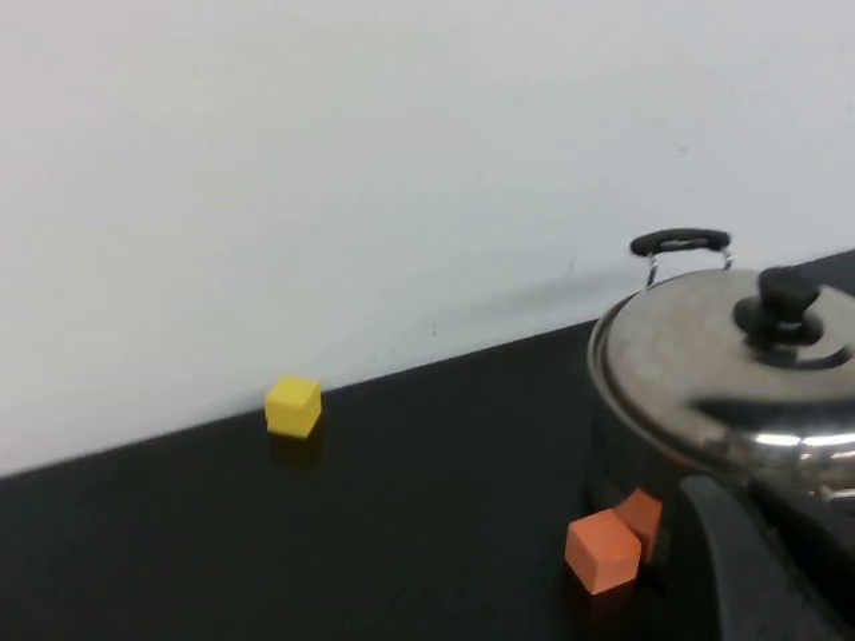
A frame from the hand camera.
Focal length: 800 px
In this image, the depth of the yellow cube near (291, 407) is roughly 66.7cm.
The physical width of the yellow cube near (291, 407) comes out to 5.0cm.
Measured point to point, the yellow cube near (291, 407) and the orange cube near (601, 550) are 27.4cm apart.
